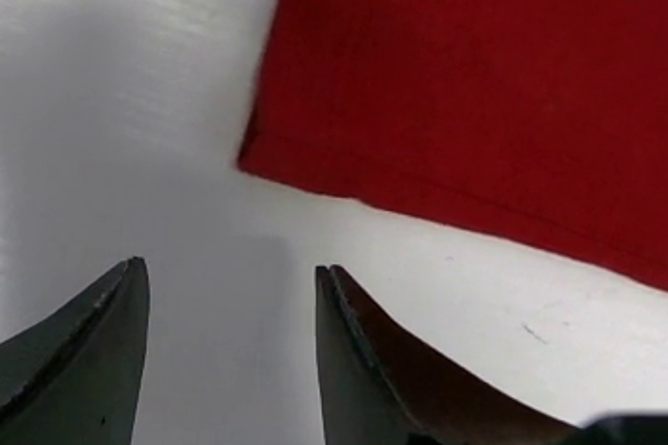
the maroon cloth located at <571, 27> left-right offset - right by 8.1 cm
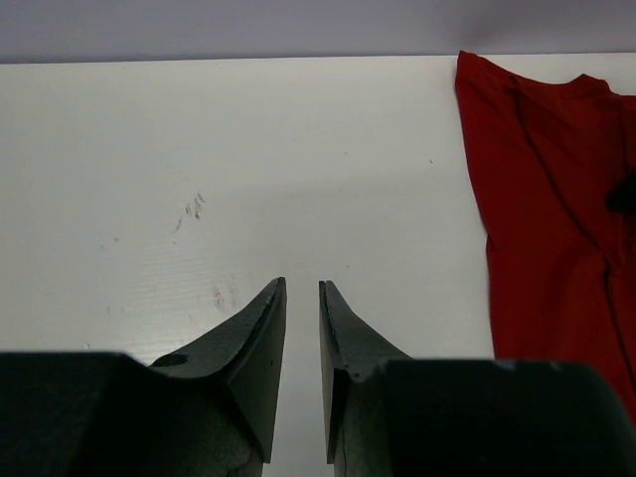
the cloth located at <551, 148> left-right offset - right by 25.8 cm
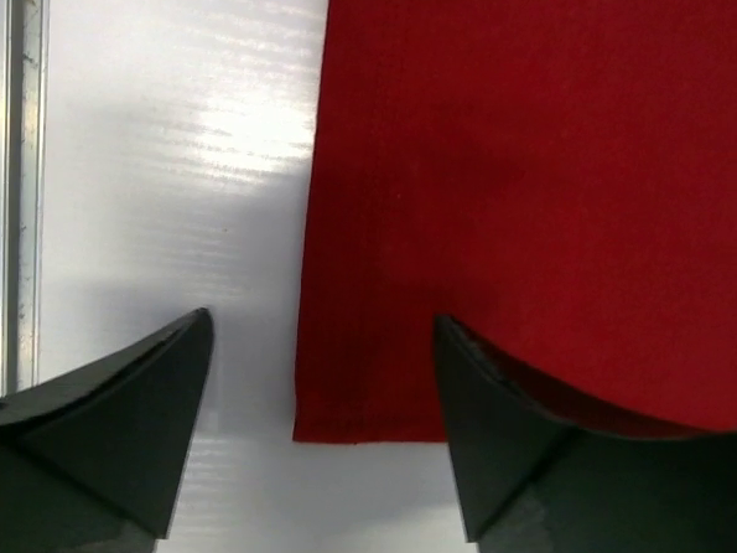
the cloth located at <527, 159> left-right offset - right by 6.5 cm
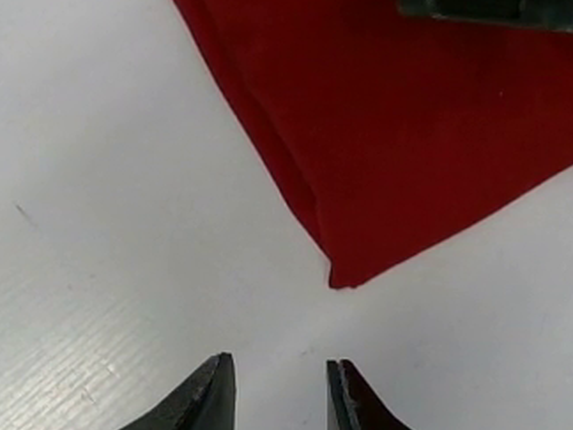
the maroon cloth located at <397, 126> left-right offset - right by 5.0 cm
